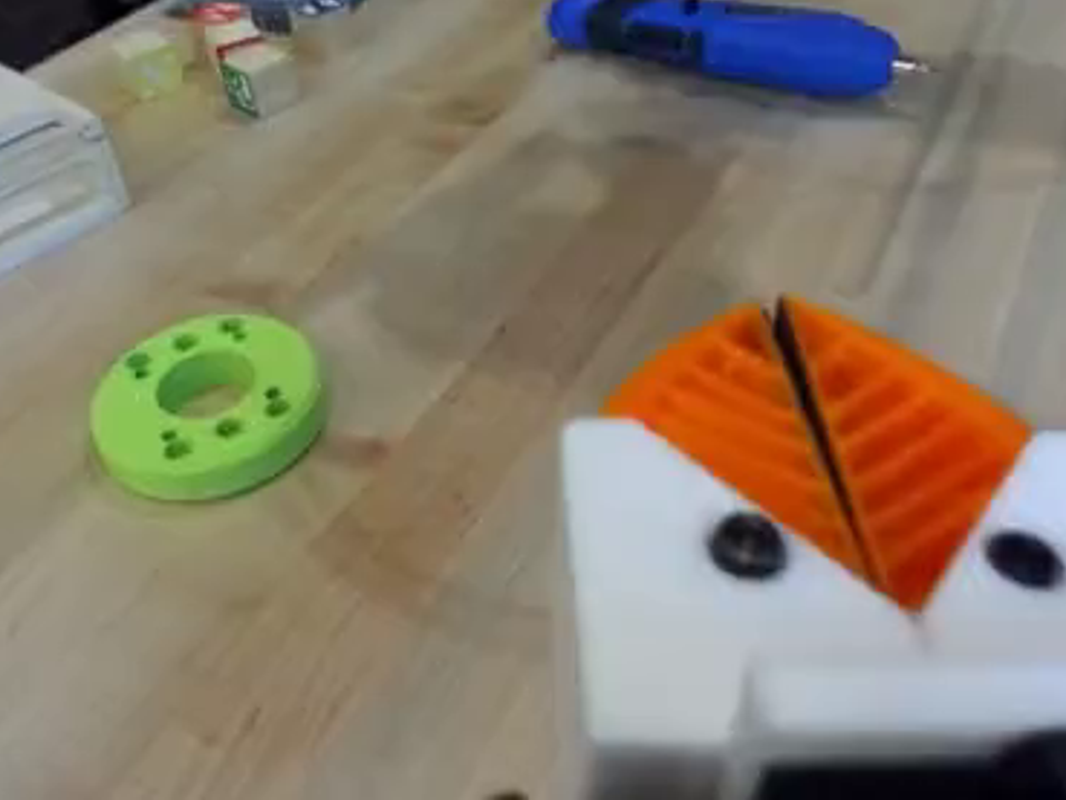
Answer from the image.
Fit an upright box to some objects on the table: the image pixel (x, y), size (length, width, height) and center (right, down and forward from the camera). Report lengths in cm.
1. green plastic ring: [145, 437]; [8.7, 8.0, 2.1]; [-12.2, 0.6, 40.6] cm

